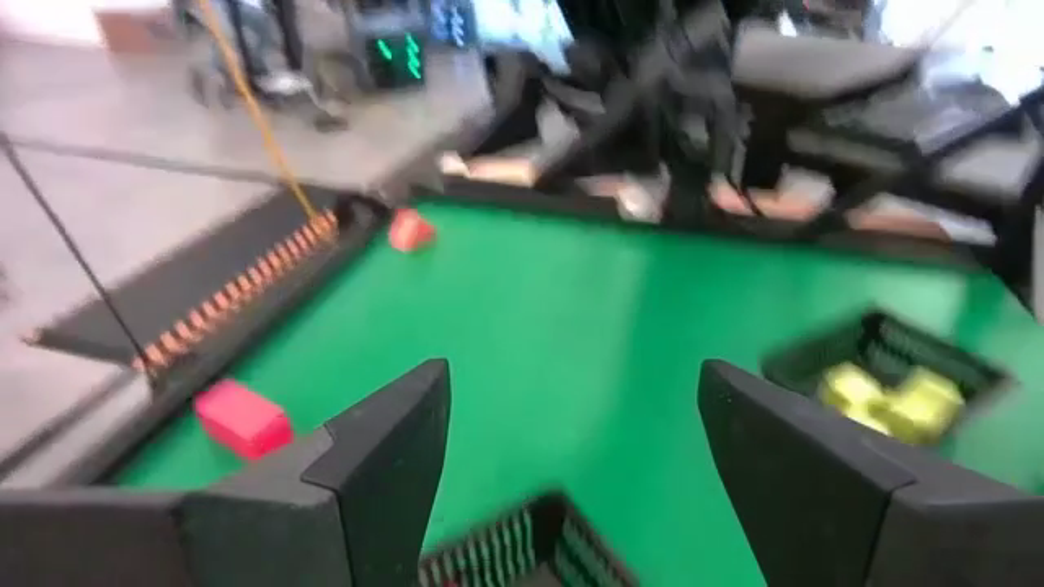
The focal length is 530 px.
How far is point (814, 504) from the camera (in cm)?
7.0
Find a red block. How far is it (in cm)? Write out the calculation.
Location: (245, 421)
Edge pixels: (227, 446), (259, 394)
Apparent span = √((259 - 227)² + (446 - 394)²) = 61 px
Physical span ≈ 4.1 cm
Distance from the camera = focal length · physical span / apparent span = 530 · 4.1 / 61 = 35.6 cm
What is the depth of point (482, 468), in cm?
37.0
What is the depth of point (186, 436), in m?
0.39
